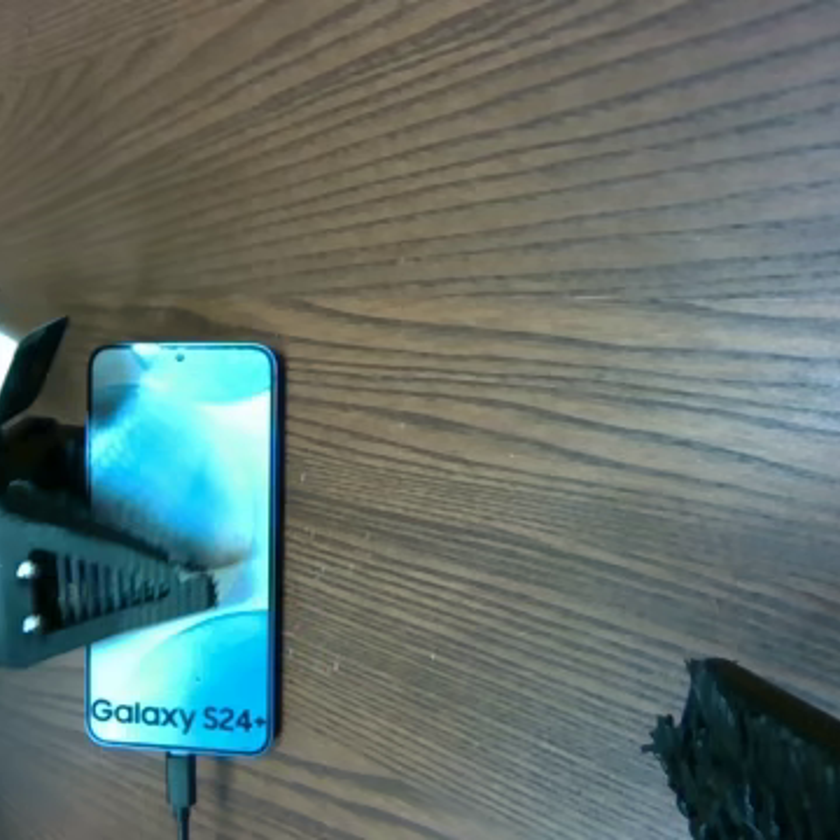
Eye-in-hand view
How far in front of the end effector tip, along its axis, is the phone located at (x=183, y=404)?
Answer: 19.3 cm
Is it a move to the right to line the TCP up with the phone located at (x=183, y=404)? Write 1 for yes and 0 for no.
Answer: 0
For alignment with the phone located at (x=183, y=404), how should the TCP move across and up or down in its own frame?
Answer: 5.3 cm left, 4.5 cm down
